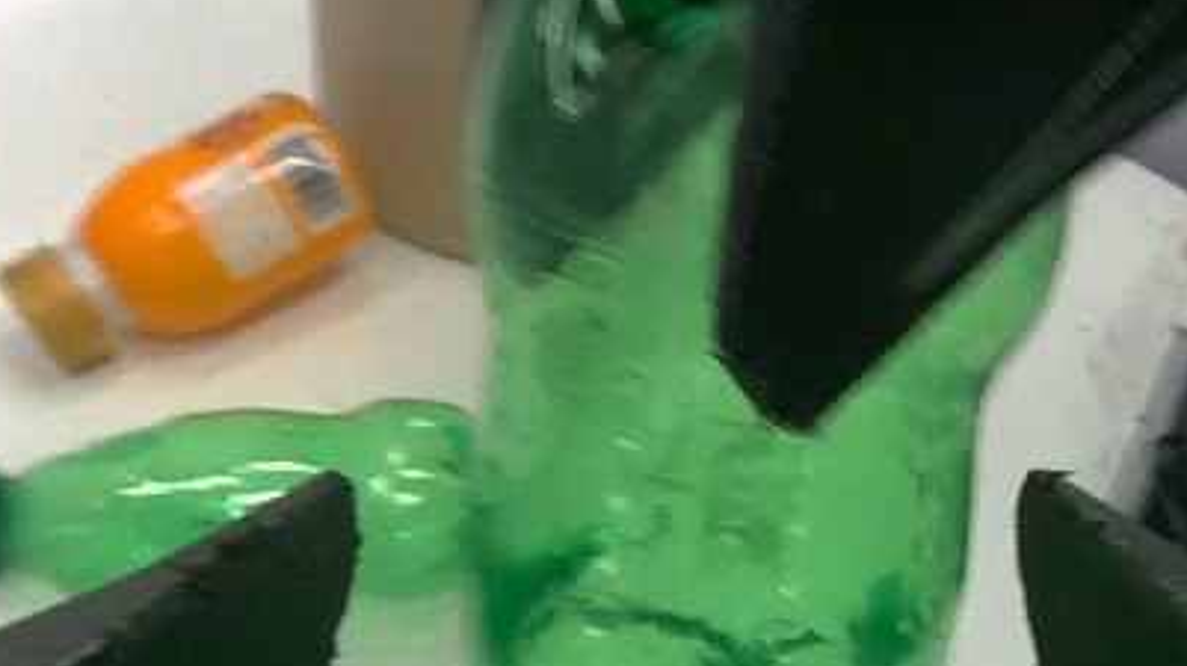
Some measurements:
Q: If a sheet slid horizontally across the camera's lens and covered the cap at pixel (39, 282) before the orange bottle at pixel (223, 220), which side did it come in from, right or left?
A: Left.
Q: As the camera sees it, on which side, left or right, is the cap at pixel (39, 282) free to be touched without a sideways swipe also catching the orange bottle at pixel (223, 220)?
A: Left.
